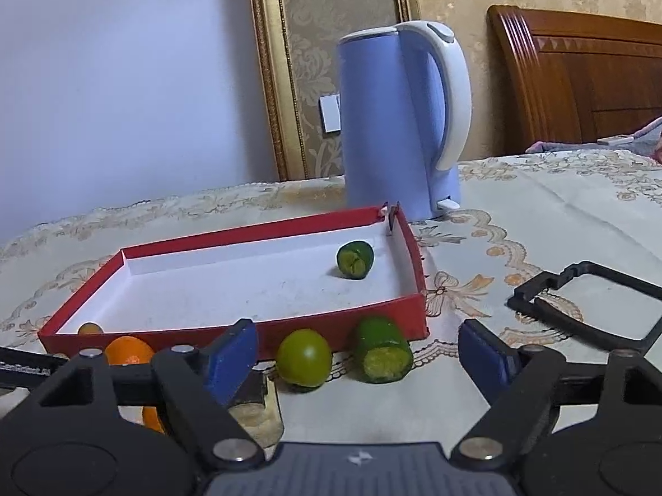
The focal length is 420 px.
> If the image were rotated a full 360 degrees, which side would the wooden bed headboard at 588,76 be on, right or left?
Right
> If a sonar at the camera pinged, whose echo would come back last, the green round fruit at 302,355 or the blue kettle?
The blue kettle
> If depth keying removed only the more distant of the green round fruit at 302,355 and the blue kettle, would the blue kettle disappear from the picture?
Yes
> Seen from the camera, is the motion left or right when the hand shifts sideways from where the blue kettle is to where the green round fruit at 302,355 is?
Left
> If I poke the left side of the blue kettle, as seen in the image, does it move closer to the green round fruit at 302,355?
No
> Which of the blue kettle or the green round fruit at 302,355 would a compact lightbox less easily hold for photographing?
The blue kettle
